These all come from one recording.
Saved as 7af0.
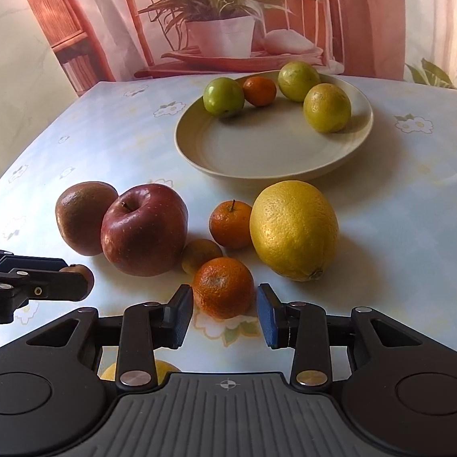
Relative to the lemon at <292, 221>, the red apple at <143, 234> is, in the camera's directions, 9cm left, 1cm down and 2cm forward.
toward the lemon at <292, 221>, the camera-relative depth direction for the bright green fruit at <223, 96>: closer
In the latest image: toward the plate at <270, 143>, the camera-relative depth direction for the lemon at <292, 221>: farther
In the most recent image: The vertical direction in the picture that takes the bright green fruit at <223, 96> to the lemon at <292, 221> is down.
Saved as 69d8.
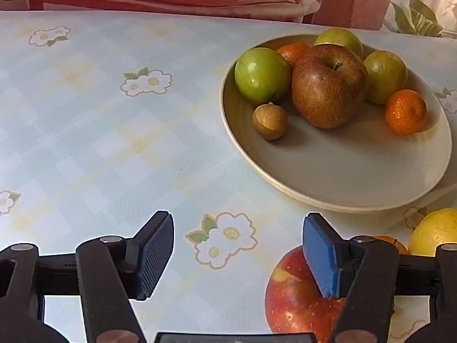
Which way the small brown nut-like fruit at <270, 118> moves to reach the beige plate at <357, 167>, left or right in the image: right.
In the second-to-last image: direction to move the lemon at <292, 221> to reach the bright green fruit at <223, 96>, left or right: left
